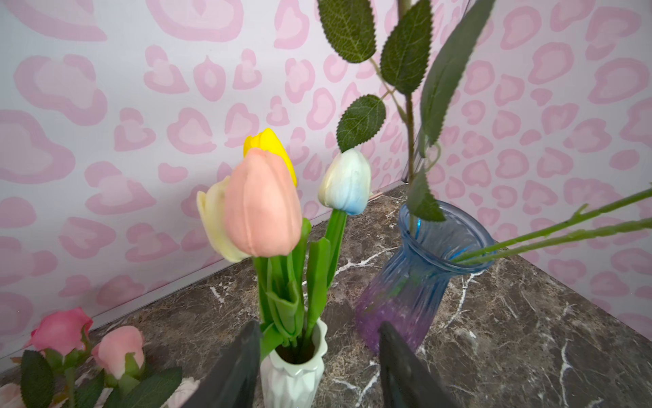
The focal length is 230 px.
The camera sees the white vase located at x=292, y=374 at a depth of seventeen centimetres.
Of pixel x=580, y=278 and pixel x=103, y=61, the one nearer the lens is pixel x=103, y=61.
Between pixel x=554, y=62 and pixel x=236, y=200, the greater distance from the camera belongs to pixel x=554, y=62.
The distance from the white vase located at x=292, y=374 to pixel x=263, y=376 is five centimetres.
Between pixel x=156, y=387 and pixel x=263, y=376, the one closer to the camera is pixel x=263, y=376.
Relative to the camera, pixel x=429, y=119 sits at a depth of thirteen centimetres.
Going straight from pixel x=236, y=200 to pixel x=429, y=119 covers eleven centimetres.
